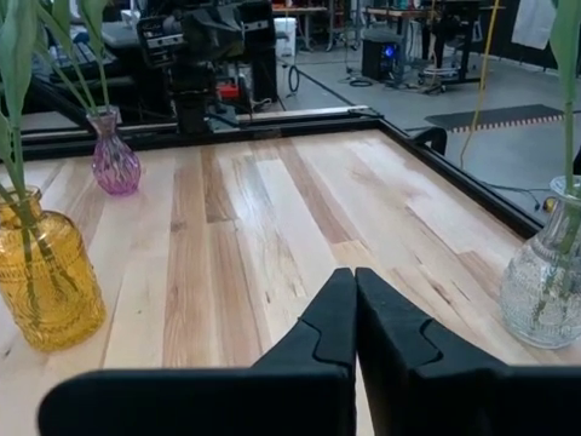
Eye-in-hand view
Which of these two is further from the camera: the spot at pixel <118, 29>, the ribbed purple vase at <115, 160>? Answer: the spot at pixel <118, 29>
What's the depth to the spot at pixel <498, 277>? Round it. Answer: 39 cm
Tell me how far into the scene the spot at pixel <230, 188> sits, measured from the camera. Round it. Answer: 58 cm
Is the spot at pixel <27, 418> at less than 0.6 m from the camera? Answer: yep
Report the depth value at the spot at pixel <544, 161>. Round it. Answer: 279 cm
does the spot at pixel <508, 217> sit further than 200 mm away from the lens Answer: yep
